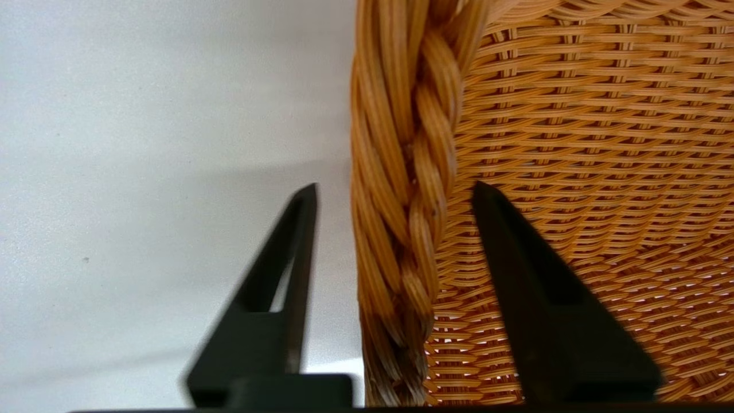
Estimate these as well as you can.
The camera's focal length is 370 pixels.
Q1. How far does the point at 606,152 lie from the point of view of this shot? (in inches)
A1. 6.7 inches

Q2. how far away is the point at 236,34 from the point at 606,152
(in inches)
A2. 6.4 inches

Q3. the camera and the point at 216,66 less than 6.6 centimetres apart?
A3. no

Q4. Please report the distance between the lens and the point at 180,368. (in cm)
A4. 18.5 centimetres

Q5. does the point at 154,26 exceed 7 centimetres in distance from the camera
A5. yes

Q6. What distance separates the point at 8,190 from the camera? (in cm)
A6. 11.9 centimetres

